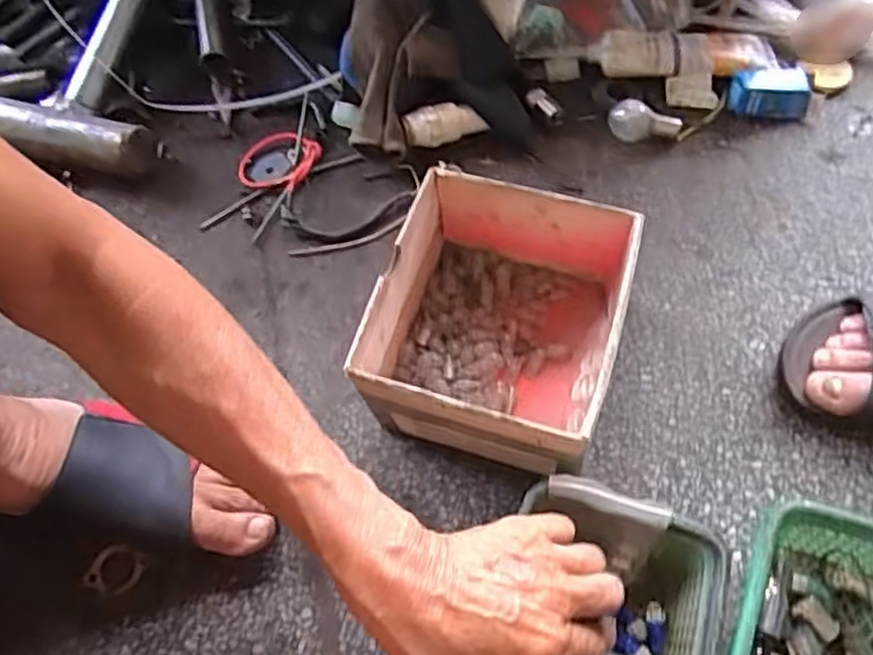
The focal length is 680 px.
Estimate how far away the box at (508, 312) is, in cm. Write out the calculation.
Endpoints: (531, 187), (455, 451)
True size ≈ 18.5 cm
Size in the image = √((531 - 455)² + (451 - 187)²) = 275 px
Depth = focal length · true size / size in the image = 680 · 18.5 / 275 = 45.7 cm
